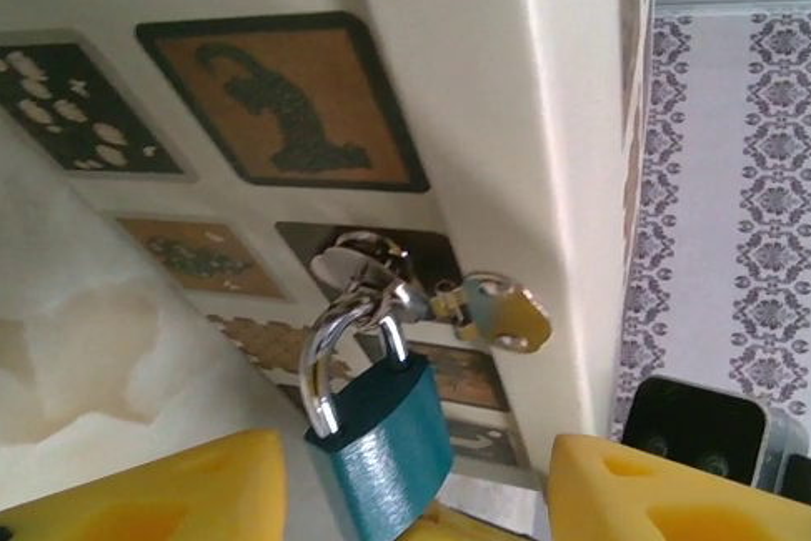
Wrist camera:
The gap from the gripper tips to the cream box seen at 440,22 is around 6 centimetres.
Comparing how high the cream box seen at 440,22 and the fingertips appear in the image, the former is higher.
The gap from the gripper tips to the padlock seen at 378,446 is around 1 centimetre.
